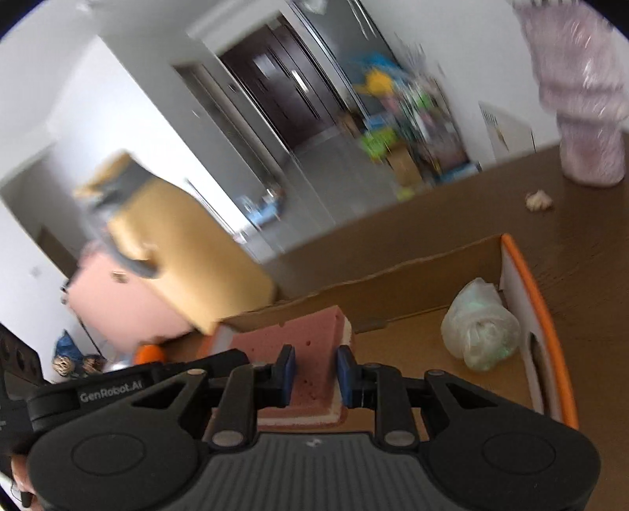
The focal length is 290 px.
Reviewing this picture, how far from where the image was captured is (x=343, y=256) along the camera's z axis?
42.6 cm

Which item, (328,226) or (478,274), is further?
(328,226)

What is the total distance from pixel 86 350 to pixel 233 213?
1.996 meters

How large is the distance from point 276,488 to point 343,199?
2501 millimetres

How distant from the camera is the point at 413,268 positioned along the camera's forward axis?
24.6 centimetres

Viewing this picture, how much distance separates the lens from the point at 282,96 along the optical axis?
12.358 feet

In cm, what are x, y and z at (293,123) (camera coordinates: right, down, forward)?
(-34.5, -247.5, 406.1)

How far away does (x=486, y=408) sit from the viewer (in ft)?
0.216

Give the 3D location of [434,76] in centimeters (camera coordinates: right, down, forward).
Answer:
(72.6, -125.2, 134.5)

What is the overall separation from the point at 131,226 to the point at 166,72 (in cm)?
321.2

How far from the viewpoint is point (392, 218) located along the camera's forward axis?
1.382ft

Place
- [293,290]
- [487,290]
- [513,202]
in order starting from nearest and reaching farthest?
1. [487,290]
2. [513,202]
3. [293,290]

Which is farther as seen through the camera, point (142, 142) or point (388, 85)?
point (142, 142)

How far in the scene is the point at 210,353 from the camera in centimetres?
32.4

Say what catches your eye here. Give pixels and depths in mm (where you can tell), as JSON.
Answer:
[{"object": "small crumpled wad", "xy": [538, 201], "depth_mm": 271}, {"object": "pink sponge block", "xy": [299, 341]}, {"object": "vase", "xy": [589, 153]}, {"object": "box", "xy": [412, 275], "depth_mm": 250}]

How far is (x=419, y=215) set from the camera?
0.393m

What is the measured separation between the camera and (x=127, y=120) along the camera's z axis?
2.029 metres

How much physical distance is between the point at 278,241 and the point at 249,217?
603 millimetres
